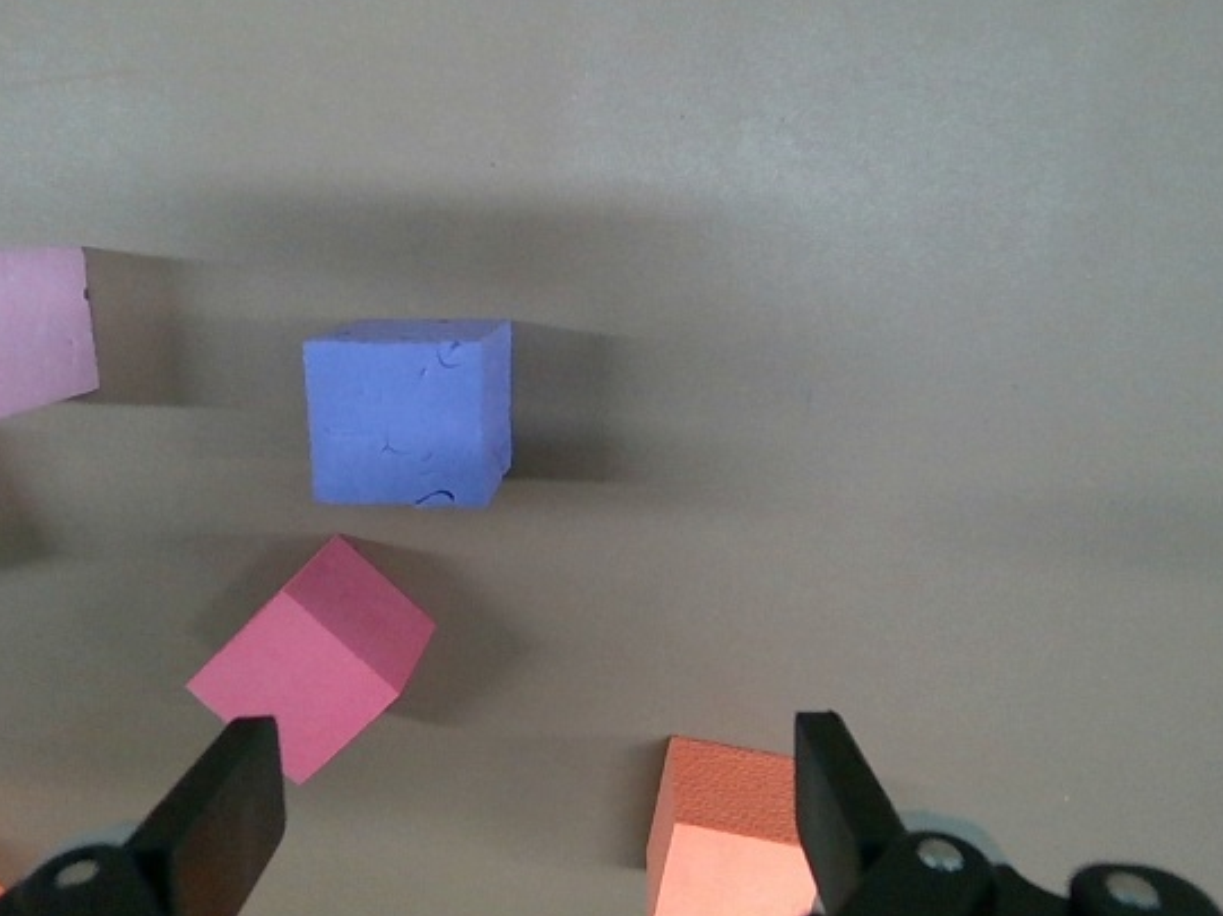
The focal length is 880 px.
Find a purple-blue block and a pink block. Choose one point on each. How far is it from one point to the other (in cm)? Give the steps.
Purple-blue block: pixel (408, 399), depth ≈ 30.0 cm
Pink block: pixel (328, 654), depth ≈ 32.4 cm
Offset in the image plane ≈ 10.1 cm
Depth offset = 32.4 - 30.0 = 2.4 cm
Total distance = √(offset in the image plane² + depth offset²) = √(10.1² + 2.4²) = 10.4 cm
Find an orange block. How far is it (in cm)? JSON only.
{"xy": [731, 880], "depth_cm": 33.6}
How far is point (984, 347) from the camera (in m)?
0.343
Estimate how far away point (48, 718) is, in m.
0.406
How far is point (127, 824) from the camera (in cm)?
41.7
